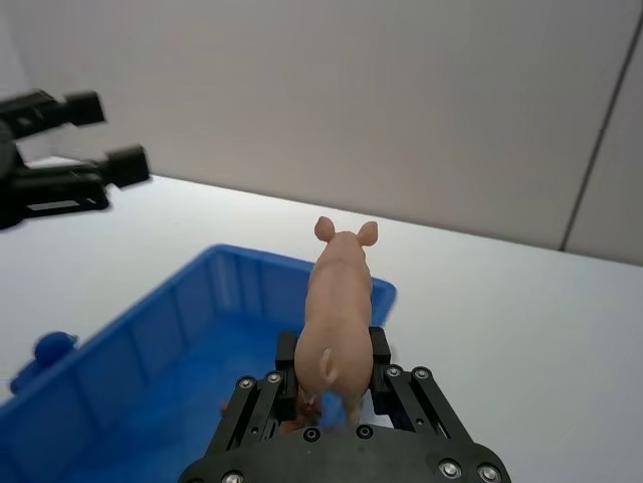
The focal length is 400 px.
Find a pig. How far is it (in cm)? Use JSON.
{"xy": [341, 303], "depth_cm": 15.2}
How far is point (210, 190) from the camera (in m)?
0.66
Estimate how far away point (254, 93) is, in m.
0.58
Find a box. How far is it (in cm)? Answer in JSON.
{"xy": [152, 333], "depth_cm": 30.7}
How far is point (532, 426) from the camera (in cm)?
29.0
